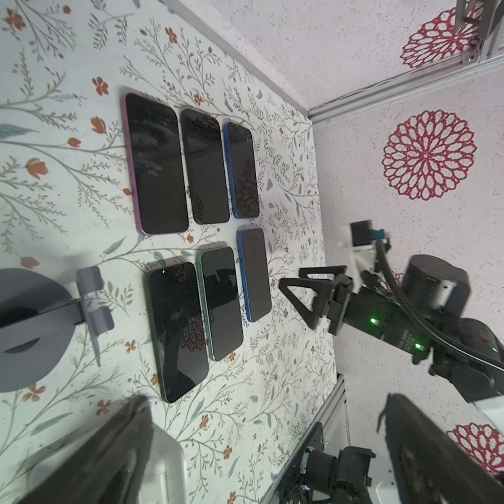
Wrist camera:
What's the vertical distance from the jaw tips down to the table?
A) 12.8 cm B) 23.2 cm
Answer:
B
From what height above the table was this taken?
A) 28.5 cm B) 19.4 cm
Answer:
A
